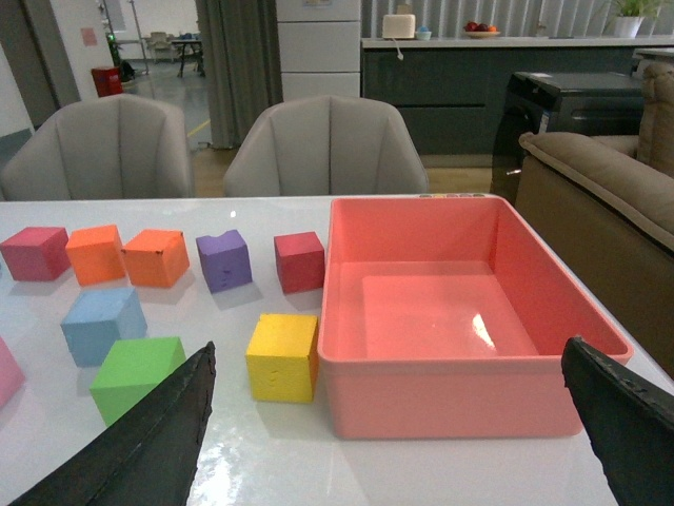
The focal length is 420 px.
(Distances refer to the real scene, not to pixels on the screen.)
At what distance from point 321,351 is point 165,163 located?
0.856 metres

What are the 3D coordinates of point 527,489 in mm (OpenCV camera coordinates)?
(155, 189, 339)

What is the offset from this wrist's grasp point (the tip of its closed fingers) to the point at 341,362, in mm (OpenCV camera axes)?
(-5, 58, 223)

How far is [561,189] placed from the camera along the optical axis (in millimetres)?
1480

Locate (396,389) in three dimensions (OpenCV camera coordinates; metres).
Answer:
(0.048, 0.107, 0.340)

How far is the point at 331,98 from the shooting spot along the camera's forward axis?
41.87 inches

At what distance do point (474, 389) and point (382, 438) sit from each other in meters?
0.098

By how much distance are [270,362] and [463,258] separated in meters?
0.374

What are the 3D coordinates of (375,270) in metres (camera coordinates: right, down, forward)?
(0.057, 0.018, 0.628)

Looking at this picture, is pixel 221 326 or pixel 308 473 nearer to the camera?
pixel 308 473

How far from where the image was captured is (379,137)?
3.413ft

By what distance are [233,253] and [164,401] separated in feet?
1.651

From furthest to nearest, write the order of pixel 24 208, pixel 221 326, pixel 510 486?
pixel 24 208 → pixel 221 326 → pixel 510 486

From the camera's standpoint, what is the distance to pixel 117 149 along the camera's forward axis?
1.071 metres

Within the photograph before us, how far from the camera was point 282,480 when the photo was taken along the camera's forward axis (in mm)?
350

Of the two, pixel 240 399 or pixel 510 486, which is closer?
pixel 510 486

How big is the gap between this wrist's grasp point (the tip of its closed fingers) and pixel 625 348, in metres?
0.315

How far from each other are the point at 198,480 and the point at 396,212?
0.416 m

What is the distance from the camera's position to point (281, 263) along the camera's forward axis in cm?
55.3

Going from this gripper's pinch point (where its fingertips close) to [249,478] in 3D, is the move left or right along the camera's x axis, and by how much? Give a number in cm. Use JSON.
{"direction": "left", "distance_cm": 8.3}

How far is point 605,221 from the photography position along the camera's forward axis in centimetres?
122.7

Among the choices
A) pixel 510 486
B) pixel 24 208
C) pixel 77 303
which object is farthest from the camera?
pixel 24 208

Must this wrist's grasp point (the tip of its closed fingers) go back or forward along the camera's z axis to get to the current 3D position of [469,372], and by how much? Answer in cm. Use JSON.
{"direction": "forward", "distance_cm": 22.7}

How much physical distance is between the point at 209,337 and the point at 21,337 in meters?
0.232

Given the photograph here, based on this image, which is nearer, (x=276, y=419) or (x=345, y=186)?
(x=276, y=419)

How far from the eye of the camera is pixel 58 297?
1.907ft

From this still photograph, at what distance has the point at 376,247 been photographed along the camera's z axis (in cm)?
63.9
